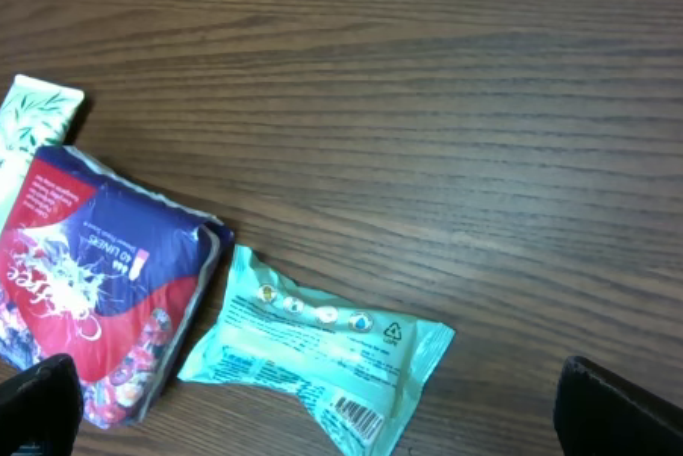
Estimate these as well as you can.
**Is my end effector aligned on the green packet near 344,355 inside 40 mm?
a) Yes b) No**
b

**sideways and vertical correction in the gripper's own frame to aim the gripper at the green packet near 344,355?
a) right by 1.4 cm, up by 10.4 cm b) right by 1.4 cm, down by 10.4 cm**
b

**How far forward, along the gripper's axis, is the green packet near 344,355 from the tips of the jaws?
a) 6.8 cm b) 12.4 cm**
b

